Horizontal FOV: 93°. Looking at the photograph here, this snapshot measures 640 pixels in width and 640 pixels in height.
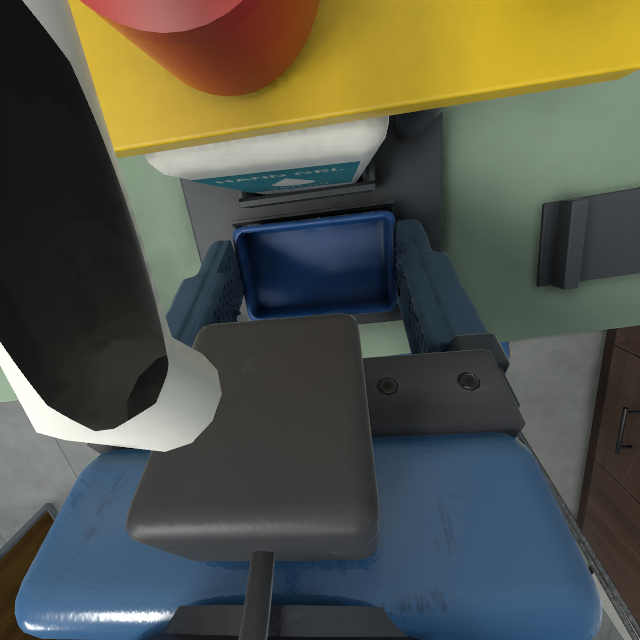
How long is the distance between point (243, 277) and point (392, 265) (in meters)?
0.076

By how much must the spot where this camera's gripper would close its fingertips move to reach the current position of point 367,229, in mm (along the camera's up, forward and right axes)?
(13, 2, 27)

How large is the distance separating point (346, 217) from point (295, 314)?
56mm

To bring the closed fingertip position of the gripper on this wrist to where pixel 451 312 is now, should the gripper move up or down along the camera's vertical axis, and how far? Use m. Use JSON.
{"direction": "down", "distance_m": 0.031}

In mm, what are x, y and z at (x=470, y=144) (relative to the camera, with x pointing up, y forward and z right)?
(94, 162, 80)

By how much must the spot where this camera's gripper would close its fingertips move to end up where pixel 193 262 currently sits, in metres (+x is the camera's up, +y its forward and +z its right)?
(0.003, 0.038, -0.078)

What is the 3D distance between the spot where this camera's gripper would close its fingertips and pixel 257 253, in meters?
0.033

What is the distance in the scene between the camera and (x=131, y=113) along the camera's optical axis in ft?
0.184

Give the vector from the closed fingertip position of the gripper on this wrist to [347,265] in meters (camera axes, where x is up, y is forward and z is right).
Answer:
(-0.004, 0.009, 0.017)

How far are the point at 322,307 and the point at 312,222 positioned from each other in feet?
0.152

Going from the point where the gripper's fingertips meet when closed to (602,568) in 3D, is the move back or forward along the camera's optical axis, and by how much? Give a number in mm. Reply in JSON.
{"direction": "forward", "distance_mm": 181}

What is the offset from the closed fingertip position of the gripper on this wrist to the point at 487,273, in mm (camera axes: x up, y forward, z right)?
(-5, 30, 104)

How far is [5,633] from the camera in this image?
1.212m

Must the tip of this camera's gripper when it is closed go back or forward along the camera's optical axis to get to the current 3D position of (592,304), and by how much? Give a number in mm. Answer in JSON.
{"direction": "forward", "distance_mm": 32}

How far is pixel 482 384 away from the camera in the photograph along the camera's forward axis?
0.066 m

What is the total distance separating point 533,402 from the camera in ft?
3.662

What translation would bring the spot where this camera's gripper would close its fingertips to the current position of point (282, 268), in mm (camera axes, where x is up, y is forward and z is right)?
(-5, 12, -18)

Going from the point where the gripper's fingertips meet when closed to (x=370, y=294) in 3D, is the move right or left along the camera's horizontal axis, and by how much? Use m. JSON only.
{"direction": "right", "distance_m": 0.030}

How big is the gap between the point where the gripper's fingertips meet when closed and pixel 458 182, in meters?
0.091

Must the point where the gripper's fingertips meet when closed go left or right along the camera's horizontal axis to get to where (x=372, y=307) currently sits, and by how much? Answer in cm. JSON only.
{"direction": "right", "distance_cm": 3.0}
